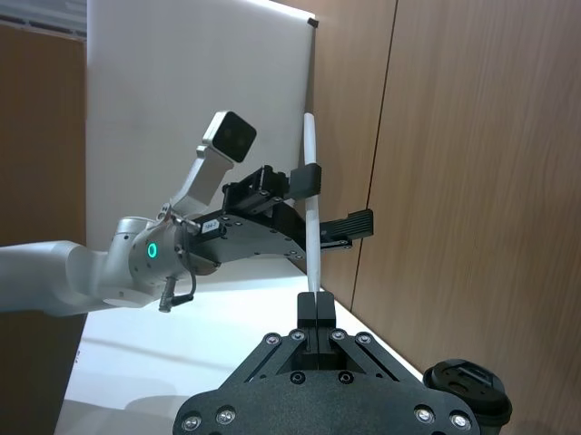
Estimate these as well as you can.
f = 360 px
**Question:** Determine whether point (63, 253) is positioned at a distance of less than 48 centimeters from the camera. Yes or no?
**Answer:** Yes.

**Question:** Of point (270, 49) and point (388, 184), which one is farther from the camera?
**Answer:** Point (270, 49) is further.

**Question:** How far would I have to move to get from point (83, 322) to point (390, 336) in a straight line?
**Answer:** Just about 74.5 centimeters.

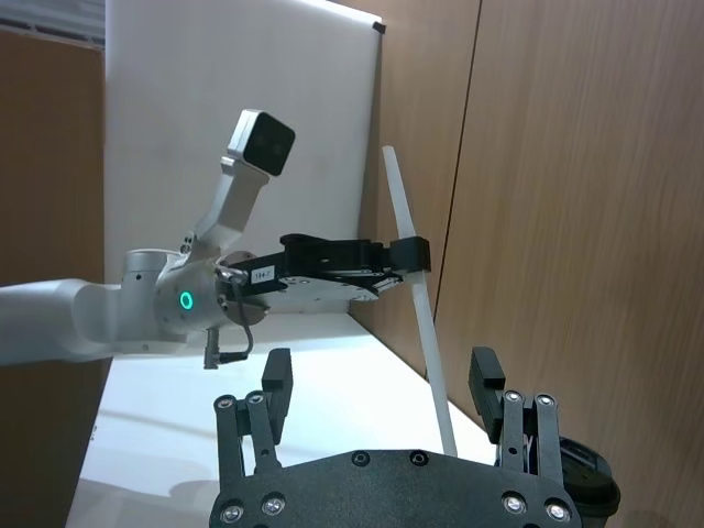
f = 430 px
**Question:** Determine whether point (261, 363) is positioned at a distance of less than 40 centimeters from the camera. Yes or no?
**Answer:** No.

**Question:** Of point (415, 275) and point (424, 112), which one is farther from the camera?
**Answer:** Point (424, 112) is further.

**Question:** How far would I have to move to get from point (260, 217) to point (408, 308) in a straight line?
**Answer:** Just about 38.3 centimeters.

